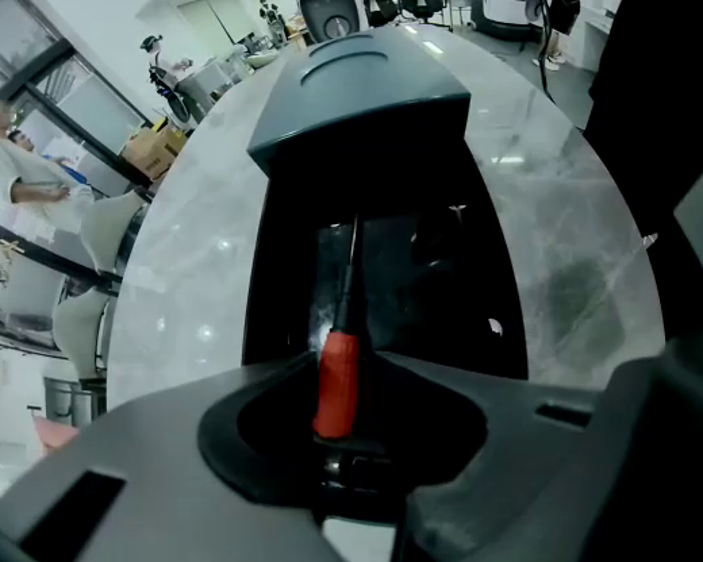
Operator: For pixel 241,204 and pixel 384,342, how much farther from the camera is the first? Give it in millimetres. Digits only.
Robot: 64
Operator: What's the depth of pixel 215,293 in this frame? Give it in millimetres. Digits only.
Robot: 178
Operator: In this picture, how far from the camera is pixel 204,230? Give it in millimetres. Digits only.
Robot: 212
Operator: camera to pixel 395,273 distance pls
Give it in millimetres. Digits only.
Robot: 140
